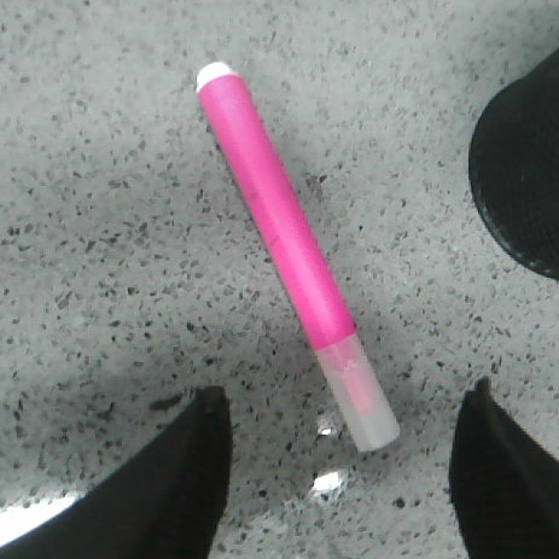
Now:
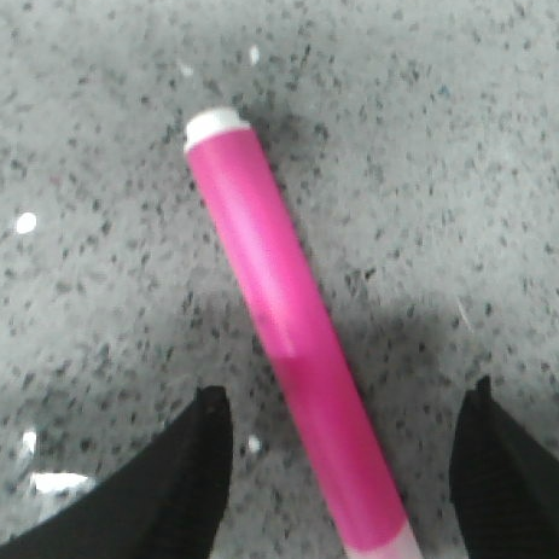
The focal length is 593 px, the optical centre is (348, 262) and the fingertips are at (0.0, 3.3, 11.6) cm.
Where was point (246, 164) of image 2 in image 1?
[240, 96]
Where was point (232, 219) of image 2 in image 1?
[231, 131]
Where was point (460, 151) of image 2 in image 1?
[378, 100]
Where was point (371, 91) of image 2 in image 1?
[317, 60]
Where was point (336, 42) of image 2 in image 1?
[292, 29]
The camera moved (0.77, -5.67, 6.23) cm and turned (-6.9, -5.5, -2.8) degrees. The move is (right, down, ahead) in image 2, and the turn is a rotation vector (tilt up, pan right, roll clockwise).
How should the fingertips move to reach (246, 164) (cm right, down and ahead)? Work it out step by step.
In image 1: (240, 96)
Lens distortion: small
Without the rotation = (240, 96) rotated by (6.9, 5.5, 2.8) degrees = (305, 15)
Shift in y = 15 - 164 = -149 px
Pixels from centre = 15 - 262 = -247 px
Depth = (focal length * move down - pixels from centre * move ahead) / shift = (593 * (-5.67) - (-247) * 6.23) / (-149) = (-3362.31 - (-1538.81)) / (-149) = -1823.5 / (-149) = 12.2 cm
Right of the camera = (x - centre x) * depth / focal length = (246 - 348) * 12.2 / 593 = -2.1 cm
Down from the camera = (y - centre y) * depth / focal length = (164 - 262) * 12.2 / 593 = -2.0 cm
From the fingertips = (right, down, depth) - fingertips = (-2.1, -2.0, 12.2) - (0.0, 3.3, 11.6) = (-2.1, -5.3, 0.6) cm
Between the fingers? no
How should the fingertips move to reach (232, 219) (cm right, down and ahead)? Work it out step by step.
In image 1: (231, 131)
Lens distortion: small
Without the rotation = (231, 131) rotated by (6.9, 5.5, 2.8) degrees = (295, 52)
Shift in y = 52 - 219 = -167 px
Pixels from centre = 52 - 262 = -210 px
Depth = (focal length * move down - pixels from centre * move ahead) / shift = (593 * (-5.67) - (-210) * 6.23) / (-167) = (-3362.31 - (-1308.3)) / (-167) = -2054.01 / (-167) = 12.3 cm
Right of the camera = (x - centre x) * depth / focal length = (232 - 348) * 12.3 / 593 = -2.4 cm
Down from the camera = (y - centre y) * depth / focal length = (219 - 262) * 12.3 / 593 = -0.9 cm
From the fingertips = (right, down, depth) - fingertips = (-2.4, -0.9, 12.3) - (0.0, 3.3, 11.6) = (-2.4, -4.2, 0.7) cm
Between the fingers? no
